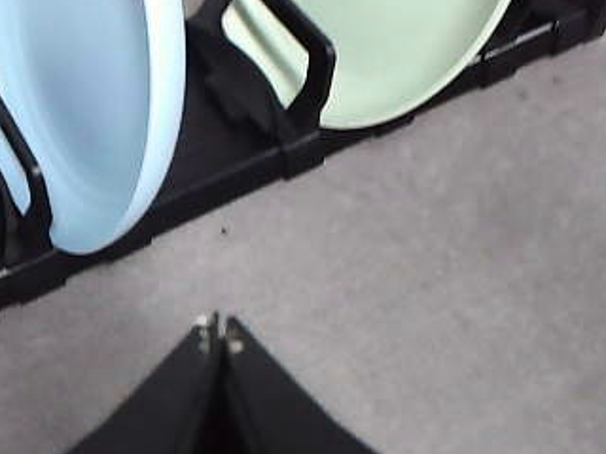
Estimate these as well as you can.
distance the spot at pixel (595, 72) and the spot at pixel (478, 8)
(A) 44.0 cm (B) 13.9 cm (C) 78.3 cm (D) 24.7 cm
B
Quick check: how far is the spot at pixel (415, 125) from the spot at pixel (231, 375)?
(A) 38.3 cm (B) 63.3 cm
A
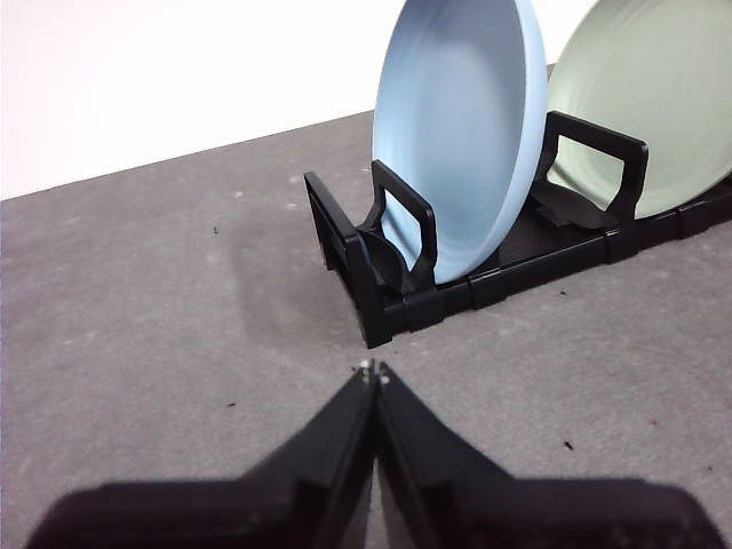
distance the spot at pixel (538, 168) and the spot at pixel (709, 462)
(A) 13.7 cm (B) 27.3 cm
B
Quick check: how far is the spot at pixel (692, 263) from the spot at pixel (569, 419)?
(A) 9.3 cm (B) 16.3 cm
B
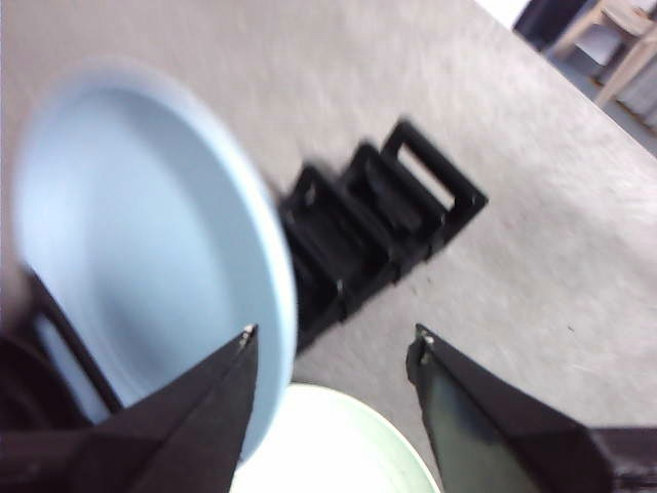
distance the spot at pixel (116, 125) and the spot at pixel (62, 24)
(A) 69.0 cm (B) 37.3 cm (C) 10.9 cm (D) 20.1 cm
B
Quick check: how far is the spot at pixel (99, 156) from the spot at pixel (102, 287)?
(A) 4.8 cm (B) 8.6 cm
B
